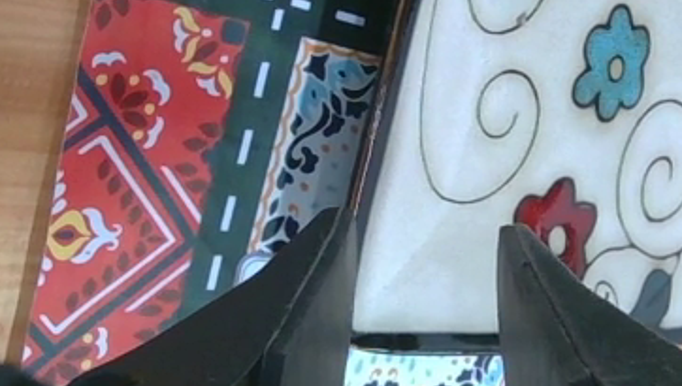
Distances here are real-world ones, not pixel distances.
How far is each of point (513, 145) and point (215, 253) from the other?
89 mm

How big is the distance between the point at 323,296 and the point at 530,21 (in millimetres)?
138

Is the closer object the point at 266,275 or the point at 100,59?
the point at 266,275

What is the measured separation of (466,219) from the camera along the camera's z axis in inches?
8.78

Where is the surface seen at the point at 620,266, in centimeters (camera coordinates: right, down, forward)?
(9.4, 2.5, 26.7)

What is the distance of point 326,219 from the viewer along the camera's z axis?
0.141 metres

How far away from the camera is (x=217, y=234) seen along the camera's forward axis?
194mm

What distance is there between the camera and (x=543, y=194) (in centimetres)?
24.1

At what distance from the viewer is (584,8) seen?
9.12 inches

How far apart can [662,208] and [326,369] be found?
0.201 m

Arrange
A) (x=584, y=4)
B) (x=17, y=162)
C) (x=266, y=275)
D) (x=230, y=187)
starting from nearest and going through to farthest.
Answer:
(x=266, y=275) < (x=17, y=162) < (x=230, y=187) < (x=584, y=4)

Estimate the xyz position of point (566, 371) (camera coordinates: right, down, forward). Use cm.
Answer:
(2.2, 1.7, 7.8)

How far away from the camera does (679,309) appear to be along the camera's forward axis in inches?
11.34

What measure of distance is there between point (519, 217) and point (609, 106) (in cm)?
4.9

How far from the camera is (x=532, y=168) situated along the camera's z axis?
23.5 centimetres

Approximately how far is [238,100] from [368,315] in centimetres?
6.1

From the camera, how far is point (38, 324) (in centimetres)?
17.6

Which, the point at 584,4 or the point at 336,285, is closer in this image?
the point at 336,285

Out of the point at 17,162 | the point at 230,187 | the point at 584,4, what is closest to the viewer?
the point at 17,162

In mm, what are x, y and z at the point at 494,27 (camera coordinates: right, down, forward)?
(41, -44, 213)

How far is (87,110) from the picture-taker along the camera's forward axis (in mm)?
170

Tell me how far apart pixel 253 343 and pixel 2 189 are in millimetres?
98
